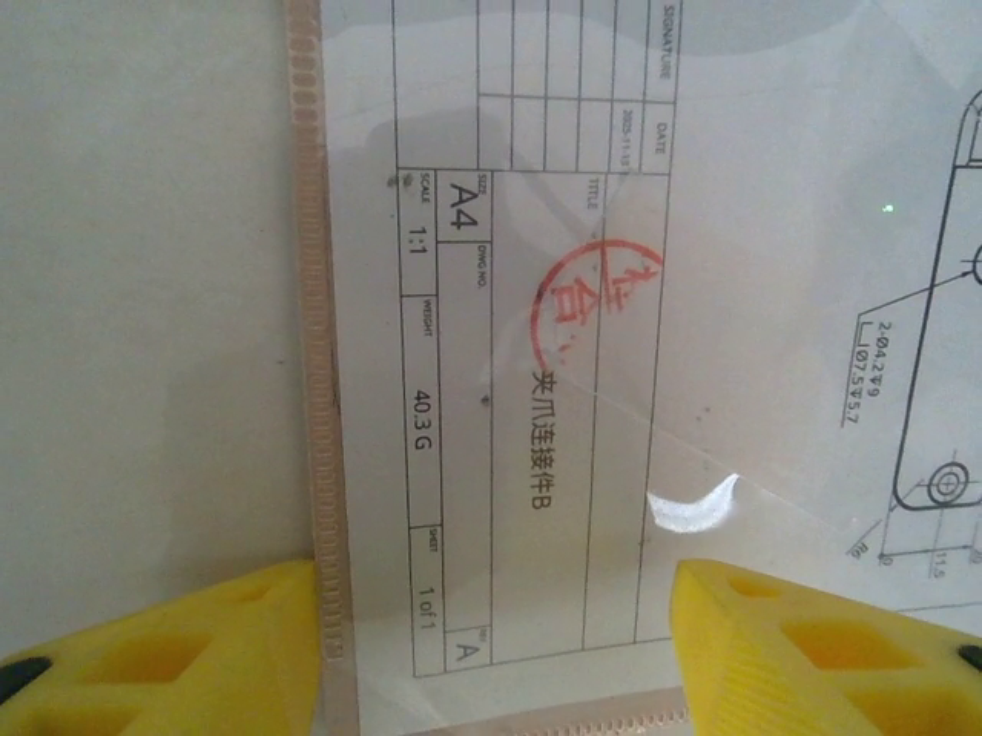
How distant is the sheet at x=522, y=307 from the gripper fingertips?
44 millimeters

